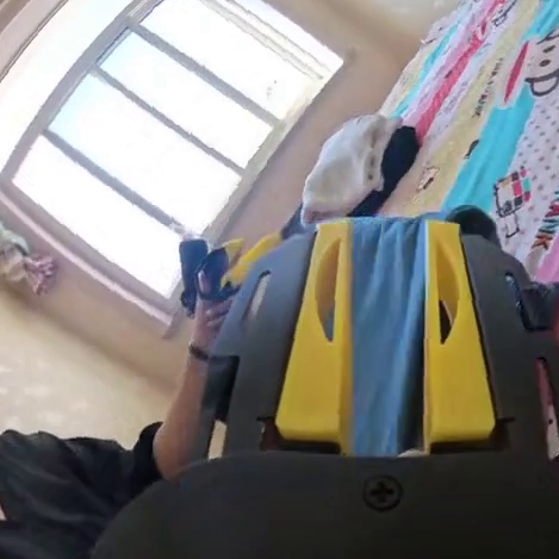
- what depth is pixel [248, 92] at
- Approximately 197.4 cm.
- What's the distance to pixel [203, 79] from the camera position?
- Estimated at 192.6 cm.
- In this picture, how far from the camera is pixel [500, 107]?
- The depth is 44.8 cm.
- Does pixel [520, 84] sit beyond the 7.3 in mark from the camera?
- yes
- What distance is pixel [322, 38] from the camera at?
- 172.9 cm.
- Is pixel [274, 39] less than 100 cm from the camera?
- no
